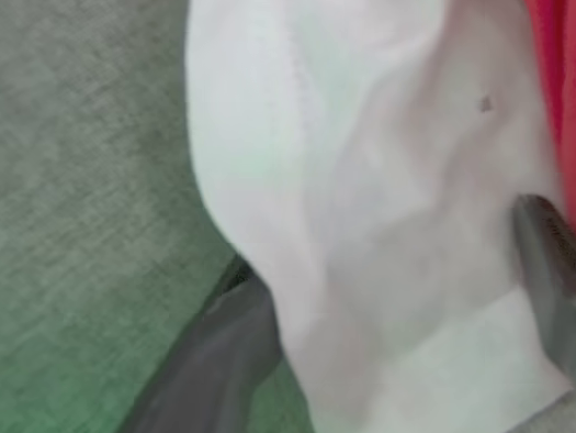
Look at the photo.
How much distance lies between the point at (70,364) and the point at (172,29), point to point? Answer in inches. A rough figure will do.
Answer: It's about 2 inches.
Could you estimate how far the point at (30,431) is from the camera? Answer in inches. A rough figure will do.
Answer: Roughly 4 inches from the viewpoint.
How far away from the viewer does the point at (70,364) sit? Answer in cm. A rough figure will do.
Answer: Depth: 10 centimeters.
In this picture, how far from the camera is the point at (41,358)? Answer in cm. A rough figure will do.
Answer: That's 9 centimeters.
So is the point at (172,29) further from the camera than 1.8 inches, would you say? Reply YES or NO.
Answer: YES
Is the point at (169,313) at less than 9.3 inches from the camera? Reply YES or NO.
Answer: YES
